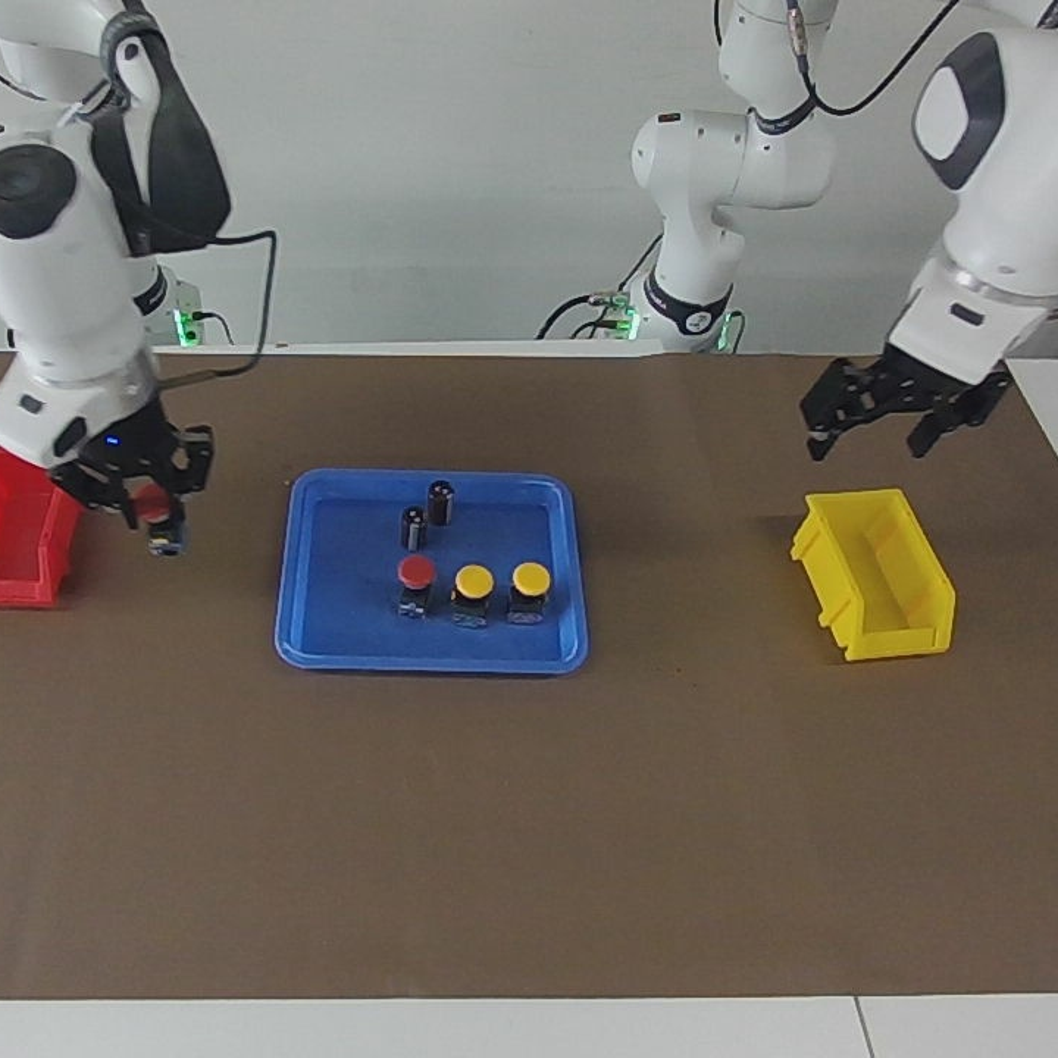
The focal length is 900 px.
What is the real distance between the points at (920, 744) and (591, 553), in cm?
38.9
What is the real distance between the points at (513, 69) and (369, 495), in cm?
91.1
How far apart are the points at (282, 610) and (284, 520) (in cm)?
12.8
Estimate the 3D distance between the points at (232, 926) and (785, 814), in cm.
53.7
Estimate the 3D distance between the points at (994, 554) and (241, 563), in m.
0.891
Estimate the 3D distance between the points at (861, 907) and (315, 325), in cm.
155.7
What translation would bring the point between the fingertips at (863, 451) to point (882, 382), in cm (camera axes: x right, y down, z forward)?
-3.1, -4.6, -8.9
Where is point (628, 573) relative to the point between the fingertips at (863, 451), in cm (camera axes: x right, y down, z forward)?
-14.0, 11.9, 26.0
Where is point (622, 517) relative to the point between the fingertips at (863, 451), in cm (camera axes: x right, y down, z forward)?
-13.6, 5.4, 30.6
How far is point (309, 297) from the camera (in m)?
1.951
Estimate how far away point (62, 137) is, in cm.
60.7
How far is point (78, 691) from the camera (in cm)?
94.7
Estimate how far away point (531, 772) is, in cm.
90.4
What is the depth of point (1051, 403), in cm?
122.0
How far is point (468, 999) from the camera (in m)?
0.780
